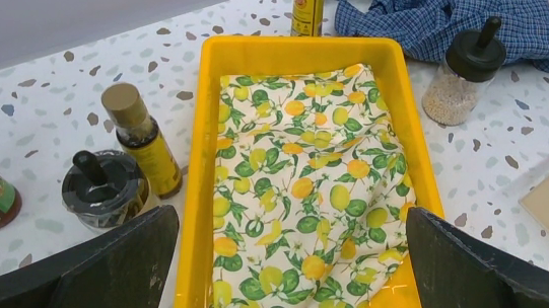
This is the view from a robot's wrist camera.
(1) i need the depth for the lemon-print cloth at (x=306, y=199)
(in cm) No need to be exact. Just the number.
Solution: 38
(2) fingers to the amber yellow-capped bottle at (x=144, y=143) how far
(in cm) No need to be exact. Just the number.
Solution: 25
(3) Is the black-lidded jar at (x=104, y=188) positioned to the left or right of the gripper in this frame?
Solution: left
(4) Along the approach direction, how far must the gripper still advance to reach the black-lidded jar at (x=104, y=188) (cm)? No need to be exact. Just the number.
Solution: 11
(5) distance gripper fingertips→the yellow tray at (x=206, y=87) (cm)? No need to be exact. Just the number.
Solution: 33
